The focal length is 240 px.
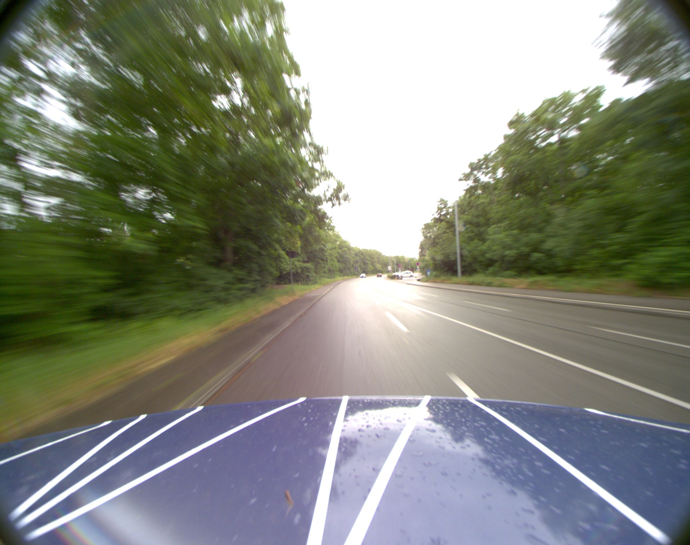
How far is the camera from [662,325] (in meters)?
6.73

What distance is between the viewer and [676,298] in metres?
9.07

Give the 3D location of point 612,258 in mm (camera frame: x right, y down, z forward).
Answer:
(14490, -906, 13177)

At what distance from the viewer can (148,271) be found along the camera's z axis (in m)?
7.10

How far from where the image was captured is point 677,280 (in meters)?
9.09

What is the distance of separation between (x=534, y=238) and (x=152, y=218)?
22.7 metres

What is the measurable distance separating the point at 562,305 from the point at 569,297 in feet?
7.53

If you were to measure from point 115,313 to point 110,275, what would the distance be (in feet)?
6.39

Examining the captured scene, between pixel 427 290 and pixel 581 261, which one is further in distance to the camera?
pixel 427 290

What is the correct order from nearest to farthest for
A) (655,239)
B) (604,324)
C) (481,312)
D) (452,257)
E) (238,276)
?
(604,324), (481,312), (238,276), (655,239), (452,257)

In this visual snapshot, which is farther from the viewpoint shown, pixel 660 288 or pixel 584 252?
pixel 584 252

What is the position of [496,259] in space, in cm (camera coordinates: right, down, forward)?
(1262, -129, 2034)

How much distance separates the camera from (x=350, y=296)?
17113 millimetres

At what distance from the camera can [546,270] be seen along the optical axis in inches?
680

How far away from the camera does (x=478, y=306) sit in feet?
36.0

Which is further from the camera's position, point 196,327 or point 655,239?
point 655,239

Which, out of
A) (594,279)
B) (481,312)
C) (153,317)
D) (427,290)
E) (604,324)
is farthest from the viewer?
(427,290)

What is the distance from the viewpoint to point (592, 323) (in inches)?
279

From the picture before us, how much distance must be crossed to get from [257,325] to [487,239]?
25.0m

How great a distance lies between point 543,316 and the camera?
8314mm

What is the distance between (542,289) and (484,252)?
8.98m

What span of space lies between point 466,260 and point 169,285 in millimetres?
29434

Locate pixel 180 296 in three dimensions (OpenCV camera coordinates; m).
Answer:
(-5.46, 0.70, 7.96)
